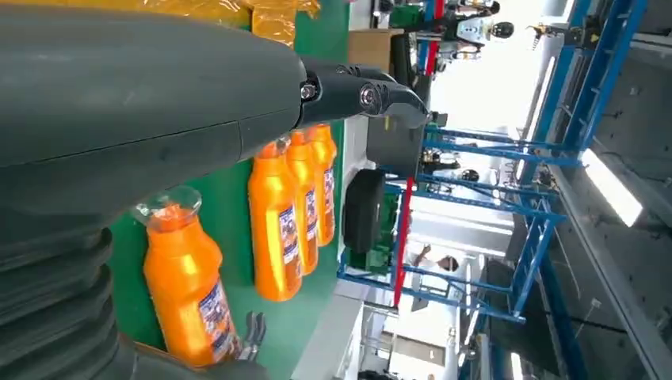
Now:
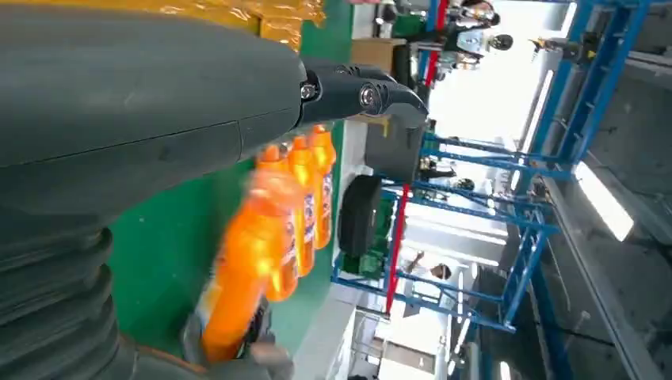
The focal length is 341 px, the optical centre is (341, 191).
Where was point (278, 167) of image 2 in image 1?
[277, 163]
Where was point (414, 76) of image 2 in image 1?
[413, 66]
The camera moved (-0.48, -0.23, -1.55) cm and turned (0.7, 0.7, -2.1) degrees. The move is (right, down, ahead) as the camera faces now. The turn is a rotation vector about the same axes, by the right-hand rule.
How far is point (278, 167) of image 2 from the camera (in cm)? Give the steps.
In image 1: (277, 163)
Lens distortion: small
Corrected for the turn = (277, 163) rotated by (-0.7, -0.7, 2.1) degrees = (274, 165)
Disparity in x = 274 - 278 = -4 px, too small to triangulate
Estimated depth ≈ 52.4 cm
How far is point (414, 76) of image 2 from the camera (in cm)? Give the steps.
In image 1: (413, 66)
Lens distortion: small
Corrected for the turn = (413, 66) rotated by (-0.7, -0.7, 2.1) degrees = (413, 74)
Disparity in y = 74 - 76 = -2 px, too small to triangulate
Estimated depth ≈ 92.4 cm
